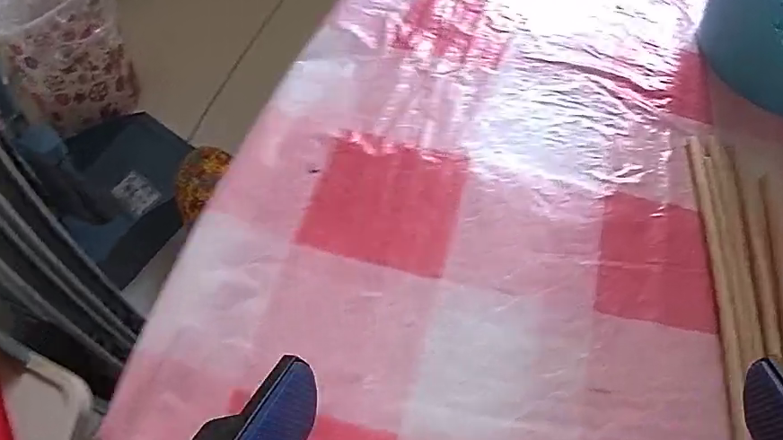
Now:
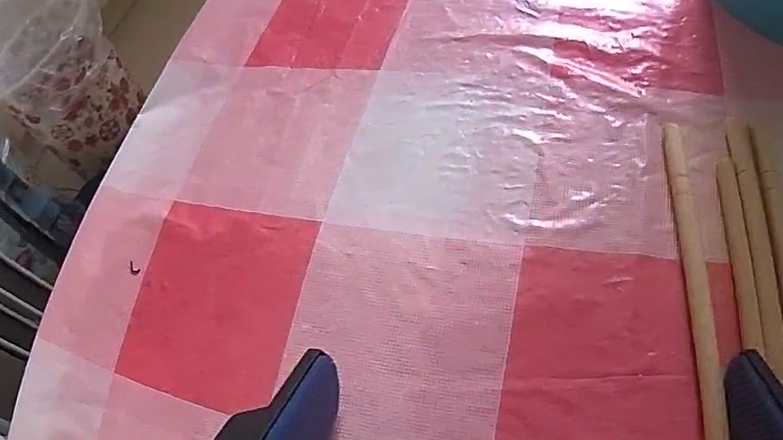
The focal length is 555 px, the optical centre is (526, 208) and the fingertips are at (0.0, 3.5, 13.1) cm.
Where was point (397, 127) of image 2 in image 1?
[514, 109]
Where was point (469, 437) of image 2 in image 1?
[580, 290]
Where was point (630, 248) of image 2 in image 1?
[665, 199]
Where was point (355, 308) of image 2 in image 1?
[501, 211]
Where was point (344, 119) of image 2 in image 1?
[476, 98]
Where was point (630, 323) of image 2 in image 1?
[667, 238]
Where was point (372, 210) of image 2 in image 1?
[505, 156]
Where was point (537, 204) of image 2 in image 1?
[609, 168]
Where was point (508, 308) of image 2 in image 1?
[598, 221]
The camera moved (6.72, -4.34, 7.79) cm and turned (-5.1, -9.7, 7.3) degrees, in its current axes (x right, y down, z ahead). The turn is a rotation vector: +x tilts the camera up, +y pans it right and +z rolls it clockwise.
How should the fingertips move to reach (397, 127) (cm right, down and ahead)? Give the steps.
Same point in image 1: (514, 109)
Lens distortion: small
With the camera's turn undone = (514, 109) rotated by (5.1, 9.7, -7.3) degrees = (593, 52)
Parallax in x = 593 - 397 = 196 px
Pixels from centre = 593 - 526 = 67 px
Depth = (focal length · move right - pixels from centre · move ahead) / parallax = (555 · 6.72 - 67 · 7.79) / 196 = (3729.6 - 521.93) / 196 = 3207.67 / 196 = 16.4 cm
Right of the camera = (x - centre x) · depth / focal length = (397 - 526) · 16.4 / 555 = -3.8 cm
Down from the camera = (y - centre y) · depth / focal length = (127 - 208) · 16.4 / 555 = -2.4 cm
Offset = (right, down, depth) - fingertips = (-3.8, -2.4, 16.4) - (0.0, 3.5, 13.1) = (-3.8, -5.9, 3.3) cm
Is that point where the fingertips would close? no
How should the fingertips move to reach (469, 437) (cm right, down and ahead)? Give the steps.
Same point in image 1: (580, 290)
Lens distortion: small
With the camera's turn undone = (580, 290) rotated by (5.1, 9.7, -7.3) degrees = (683, 228)
Parallax in x = 683 - 469 = 214 px
Pixels from centre = 683 - 526 = 157 px
Depth = (focal length · move right - pixels from centre · move ahead) / parallax = (555 · 6.72 - 157 · 7.79) / 214 = (3729.6 - 1223.03) / 214 = 2506.57 / 214 = 11.7 cm
Right of the camera ≈ -1.3 cm
Down from the camera ≈ 5.2 cm
Offset = (right, down, depth) - fingertips = (-1.3, 5.2, 11.7) - (0.0, 3.5, 13.1) = (-1.3, 1.7, -1.4) cm
Is that point where the fingertips would close? maybe
